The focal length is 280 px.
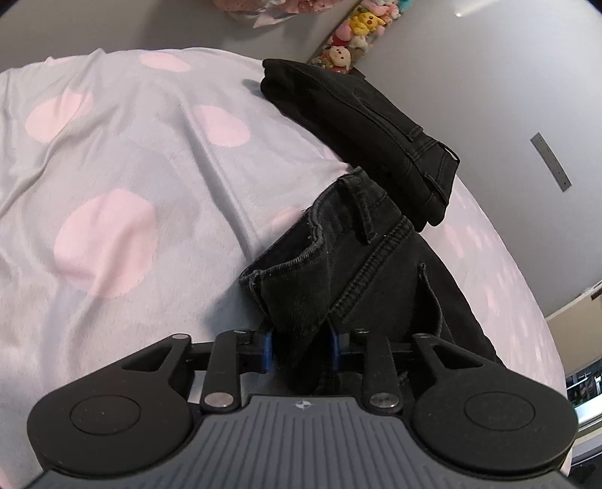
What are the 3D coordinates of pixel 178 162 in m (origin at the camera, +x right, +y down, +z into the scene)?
(-0.088, -0.063, 0.180)

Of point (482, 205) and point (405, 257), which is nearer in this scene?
point (405, 257)

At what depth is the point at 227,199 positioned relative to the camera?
18.4 cm

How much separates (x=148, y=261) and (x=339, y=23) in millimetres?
1888

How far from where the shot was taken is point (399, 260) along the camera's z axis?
0.610 feet

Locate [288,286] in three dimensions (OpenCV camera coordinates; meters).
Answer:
(-0.006, 0.016, 0.121)

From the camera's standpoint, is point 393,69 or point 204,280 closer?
point 204,280

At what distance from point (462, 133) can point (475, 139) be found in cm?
8.8

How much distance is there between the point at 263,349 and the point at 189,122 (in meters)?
0.198

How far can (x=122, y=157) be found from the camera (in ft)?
0.505

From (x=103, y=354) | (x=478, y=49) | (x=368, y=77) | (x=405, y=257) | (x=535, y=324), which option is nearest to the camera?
(x=103, y=354)

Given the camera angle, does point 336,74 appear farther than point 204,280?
Yes

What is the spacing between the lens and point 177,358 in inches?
3.04

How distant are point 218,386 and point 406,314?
141 mm

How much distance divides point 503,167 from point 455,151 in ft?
1.101

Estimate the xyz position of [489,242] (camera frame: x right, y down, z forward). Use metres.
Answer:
(0.528, -0.024, 0.664)

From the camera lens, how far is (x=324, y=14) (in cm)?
119.9

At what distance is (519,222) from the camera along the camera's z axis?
1389 mm

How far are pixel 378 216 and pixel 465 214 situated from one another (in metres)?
0.557

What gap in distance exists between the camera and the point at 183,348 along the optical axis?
84 mm

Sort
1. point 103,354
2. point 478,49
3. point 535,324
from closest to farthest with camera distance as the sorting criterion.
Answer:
1. point 103,354
2. point 535,324
3. point 478,49

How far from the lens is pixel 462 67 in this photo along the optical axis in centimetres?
122.5

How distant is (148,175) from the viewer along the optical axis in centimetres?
16.0
